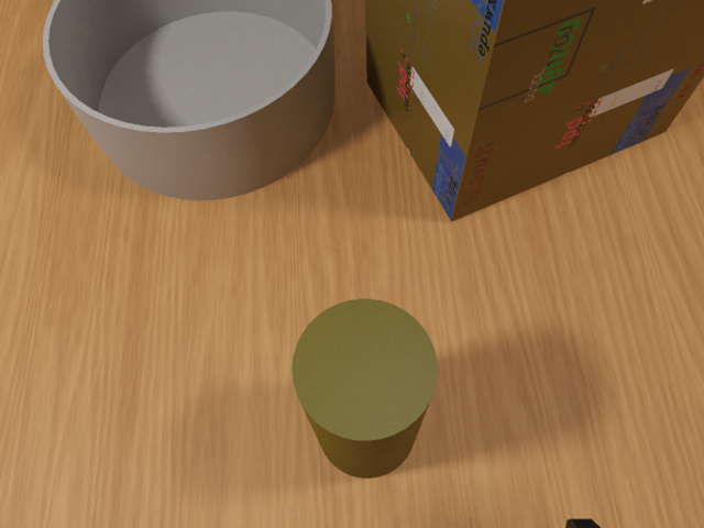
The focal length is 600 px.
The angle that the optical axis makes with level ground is 64°.
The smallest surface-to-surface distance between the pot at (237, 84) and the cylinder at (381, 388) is 9 centimeters.
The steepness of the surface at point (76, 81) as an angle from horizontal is 89°.
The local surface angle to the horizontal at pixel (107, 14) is 89°.
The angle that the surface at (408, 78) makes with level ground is 90°.
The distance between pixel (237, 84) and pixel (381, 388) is 19 centimeters.
